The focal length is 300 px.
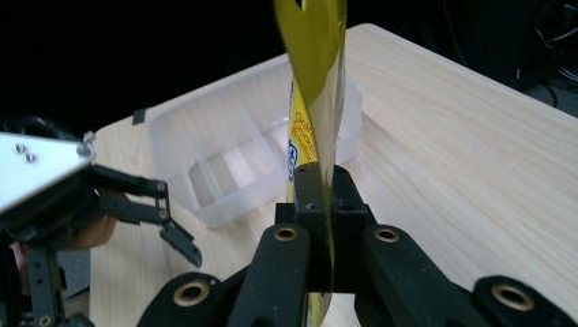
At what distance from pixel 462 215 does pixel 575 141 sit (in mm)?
179

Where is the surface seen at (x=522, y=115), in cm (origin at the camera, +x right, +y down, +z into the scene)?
(30.8, -6.4, 38.7)

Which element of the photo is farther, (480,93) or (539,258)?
(480,93)

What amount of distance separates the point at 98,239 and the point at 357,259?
0.828 feet

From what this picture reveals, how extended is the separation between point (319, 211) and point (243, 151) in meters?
0.36

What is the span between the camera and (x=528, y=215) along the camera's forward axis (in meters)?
0.29

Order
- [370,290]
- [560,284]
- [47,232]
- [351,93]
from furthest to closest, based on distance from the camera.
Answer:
[351,93], [560,284], [47,232], [370,290]

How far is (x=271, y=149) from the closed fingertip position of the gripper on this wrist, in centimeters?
31.2

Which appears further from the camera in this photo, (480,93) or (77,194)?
(480,93)

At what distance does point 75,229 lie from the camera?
20.8 centimetres

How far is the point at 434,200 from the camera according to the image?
0.32m

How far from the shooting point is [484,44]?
1250 mm

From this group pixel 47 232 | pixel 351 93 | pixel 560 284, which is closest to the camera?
pixel 47 232

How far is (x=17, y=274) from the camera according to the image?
179 mm

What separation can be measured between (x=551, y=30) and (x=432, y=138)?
4.604ft

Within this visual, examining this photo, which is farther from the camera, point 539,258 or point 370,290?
point 539,258

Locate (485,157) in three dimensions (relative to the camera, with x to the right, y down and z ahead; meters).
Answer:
(0.235, -0.007, 0.351)

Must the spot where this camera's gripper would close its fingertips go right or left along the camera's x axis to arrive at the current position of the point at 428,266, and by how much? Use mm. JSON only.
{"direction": "right", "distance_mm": 19}

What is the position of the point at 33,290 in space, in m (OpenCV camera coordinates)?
(-0.153, 0.076, 0.176)

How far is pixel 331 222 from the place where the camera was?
77 millimetres

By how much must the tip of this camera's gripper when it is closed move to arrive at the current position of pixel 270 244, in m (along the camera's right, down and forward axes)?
(-0.013, 0.012, -0.045)

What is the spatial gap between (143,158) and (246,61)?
0.68m

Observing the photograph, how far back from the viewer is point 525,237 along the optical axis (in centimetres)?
27.9

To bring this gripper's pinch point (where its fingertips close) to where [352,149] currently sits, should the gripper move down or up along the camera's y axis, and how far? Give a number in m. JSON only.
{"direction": "up", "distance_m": 0.024}

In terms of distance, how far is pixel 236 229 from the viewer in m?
0.34

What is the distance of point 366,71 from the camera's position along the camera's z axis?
0.52m
